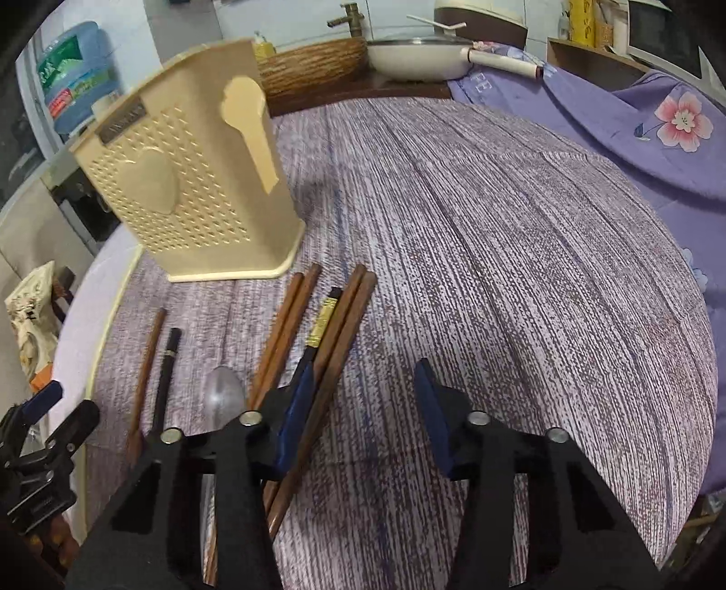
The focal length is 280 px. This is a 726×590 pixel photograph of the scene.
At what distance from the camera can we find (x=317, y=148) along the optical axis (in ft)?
1.060

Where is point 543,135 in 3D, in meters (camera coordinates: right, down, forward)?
(0.260, -0.228, 0.292)

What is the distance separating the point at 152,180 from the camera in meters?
0.123

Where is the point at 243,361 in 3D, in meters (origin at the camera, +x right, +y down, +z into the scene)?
(-0.071, 0.041, 0.154)

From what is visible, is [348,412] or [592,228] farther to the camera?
[592,228]

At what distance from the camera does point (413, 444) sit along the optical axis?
0.372 feet

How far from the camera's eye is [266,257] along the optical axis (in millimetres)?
181

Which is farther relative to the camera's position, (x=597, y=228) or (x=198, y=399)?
(x=597, y=228)

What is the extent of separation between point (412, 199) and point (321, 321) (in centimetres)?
13.0

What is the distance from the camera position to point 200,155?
0.113 metres

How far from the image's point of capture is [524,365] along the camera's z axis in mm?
125

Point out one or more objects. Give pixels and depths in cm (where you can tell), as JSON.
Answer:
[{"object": "pan", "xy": [417, 56], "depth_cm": 45.8}, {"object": "metal spoon", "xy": [222, 395], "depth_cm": 13.8}, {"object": "floral purple cloth", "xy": [658, 117]}]

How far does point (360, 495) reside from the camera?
102 mm

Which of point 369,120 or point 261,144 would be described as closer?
point 261,144

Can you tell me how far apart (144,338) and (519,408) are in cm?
26.6

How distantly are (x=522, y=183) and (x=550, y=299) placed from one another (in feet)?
0.447

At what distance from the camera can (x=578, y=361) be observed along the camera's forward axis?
4.66 inches

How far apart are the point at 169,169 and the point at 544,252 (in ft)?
0.807
